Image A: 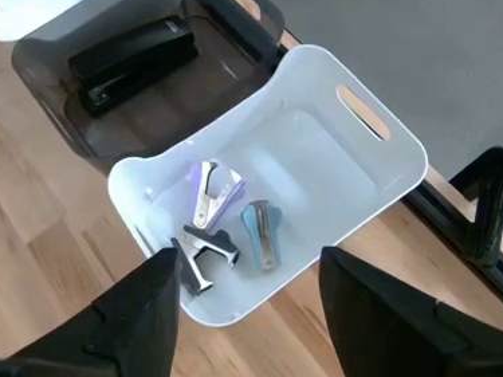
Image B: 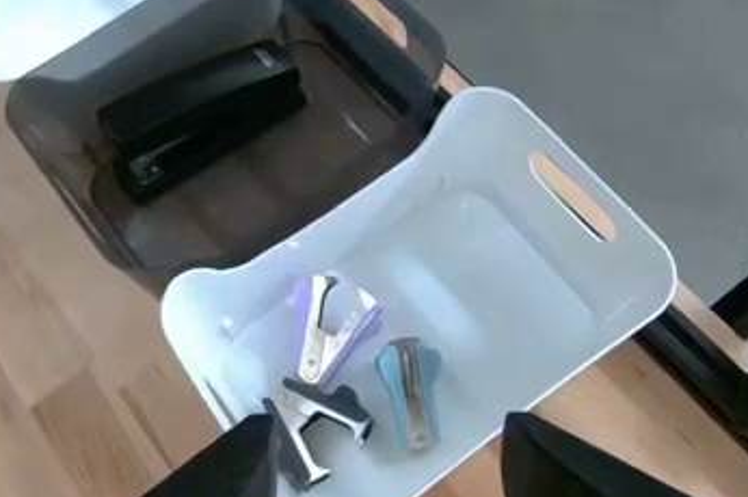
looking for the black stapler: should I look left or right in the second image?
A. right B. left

B

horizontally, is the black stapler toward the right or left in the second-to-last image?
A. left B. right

A

